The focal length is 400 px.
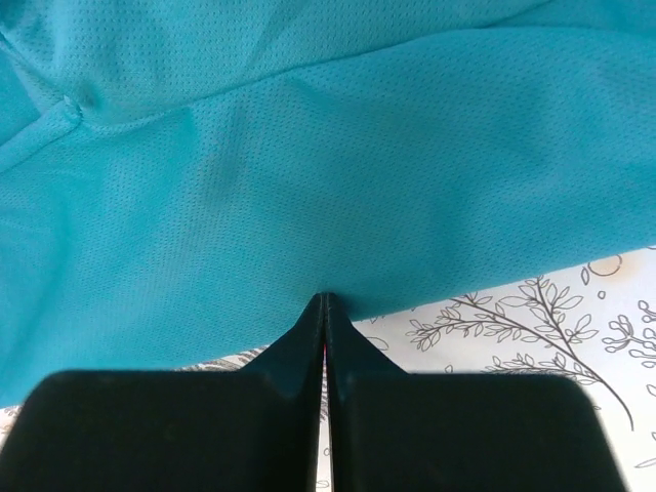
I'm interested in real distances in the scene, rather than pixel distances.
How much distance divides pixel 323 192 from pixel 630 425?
0.146 meters

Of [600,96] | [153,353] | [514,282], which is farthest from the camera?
[153,353]

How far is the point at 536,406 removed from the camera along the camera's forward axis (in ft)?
0.104

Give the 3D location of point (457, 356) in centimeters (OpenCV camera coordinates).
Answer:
(4.9, 4.0, 15.3)

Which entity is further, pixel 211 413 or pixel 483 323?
pixel 483 323

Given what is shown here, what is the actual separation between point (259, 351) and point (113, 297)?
65 mm

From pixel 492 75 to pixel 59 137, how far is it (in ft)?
0.458

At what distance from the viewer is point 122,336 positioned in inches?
6.91

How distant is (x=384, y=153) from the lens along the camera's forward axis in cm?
12.2

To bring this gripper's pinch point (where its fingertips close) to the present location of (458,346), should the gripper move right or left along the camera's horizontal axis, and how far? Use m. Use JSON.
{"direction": "right", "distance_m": 0.050}

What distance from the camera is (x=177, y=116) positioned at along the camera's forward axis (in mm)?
130

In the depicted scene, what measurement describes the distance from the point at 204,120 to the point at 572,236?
0.390ft

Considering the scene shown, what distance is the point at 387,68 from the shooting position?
110 mm

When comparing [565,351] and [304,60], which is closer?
[304,60]

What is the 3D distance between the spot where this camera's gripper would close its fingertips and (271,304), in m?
0.022

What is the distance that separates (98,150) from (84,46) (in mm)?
34

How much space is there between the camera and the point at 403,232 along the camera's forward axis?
0.131m

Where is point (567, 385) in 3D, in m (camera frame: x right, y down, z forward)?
(0.020, 0.011, 0.033)

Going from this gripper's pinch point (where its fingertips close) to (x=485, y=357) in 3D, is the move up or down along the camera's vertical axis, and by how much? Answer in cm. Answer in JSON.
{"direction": "down", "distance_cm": 2.1}

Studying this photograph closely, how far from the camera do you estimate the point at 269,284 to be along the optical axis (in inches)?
6.01

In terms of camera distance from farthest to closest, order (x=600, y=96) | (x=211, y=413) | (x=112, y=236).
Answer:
(x=112, y=236), (x=600, y=96), (x=211, y=413)

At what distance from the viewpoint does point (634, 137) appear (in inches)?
4.16

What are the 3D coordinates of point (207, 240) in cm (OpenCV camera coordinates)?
(-4.4, -0.4, 14.8)

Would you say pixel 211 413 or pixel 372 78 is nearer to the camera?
pixel 211 413

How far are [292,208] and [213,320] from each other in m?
0.062

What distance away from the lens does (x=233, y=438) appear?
3.3 centimetres

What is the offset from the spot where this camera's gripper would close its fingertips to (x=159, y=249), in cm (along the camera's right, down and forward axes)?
(-6.3, -1.9, 0.3)
